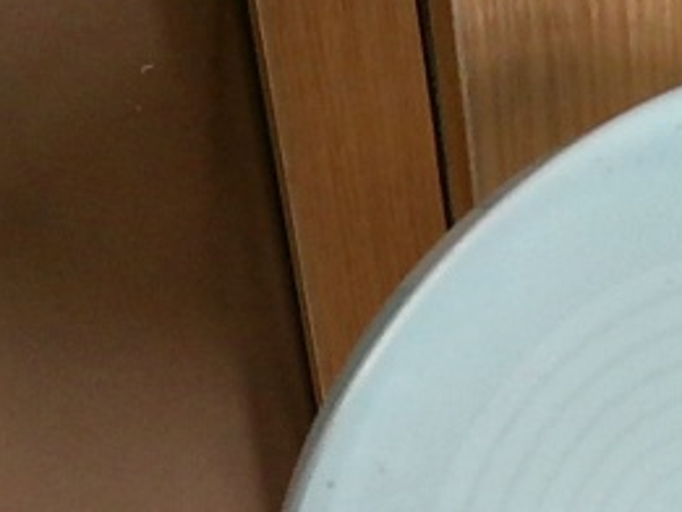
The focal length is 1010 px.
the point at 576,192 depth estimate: 15.2 centimeters
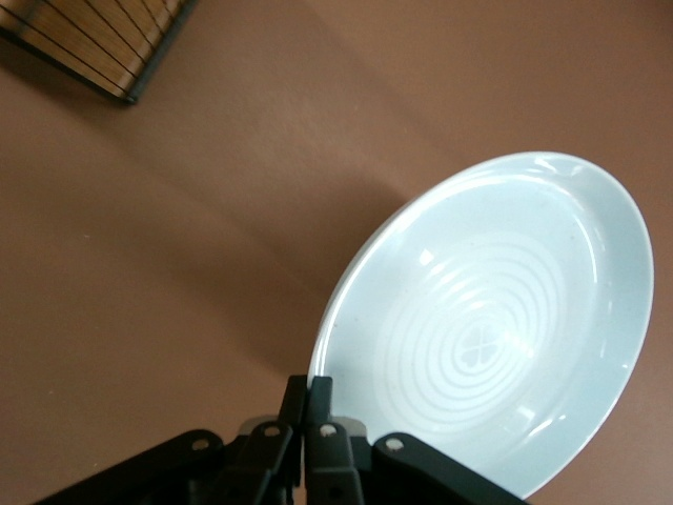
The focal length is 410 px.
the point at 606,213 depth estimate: 18.6 centimeters
